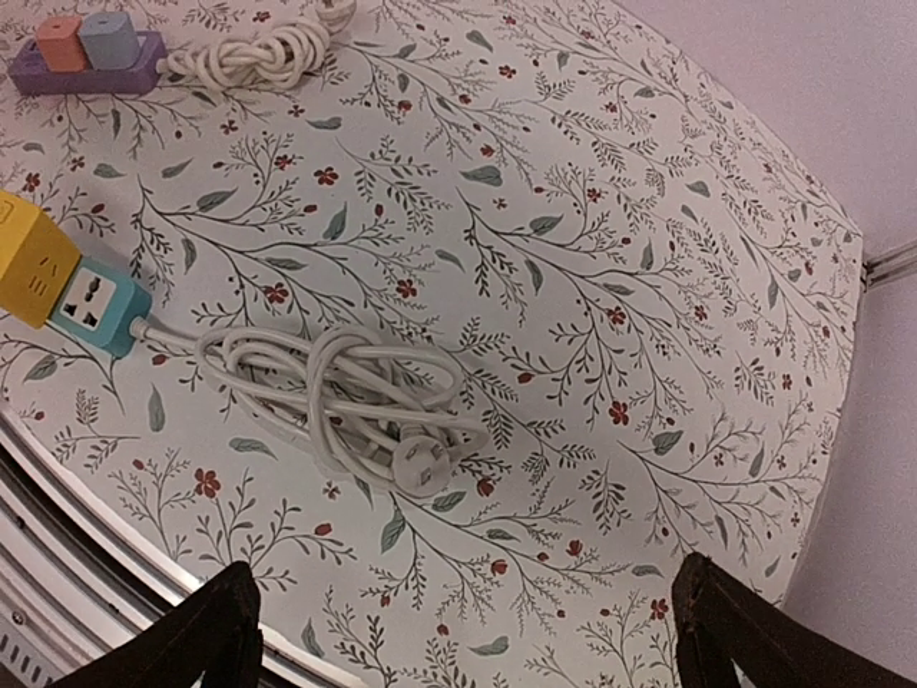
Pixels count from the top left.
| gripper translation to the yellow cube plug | 0.244 m to the left, 0.045 m up, 0.146 m forward |
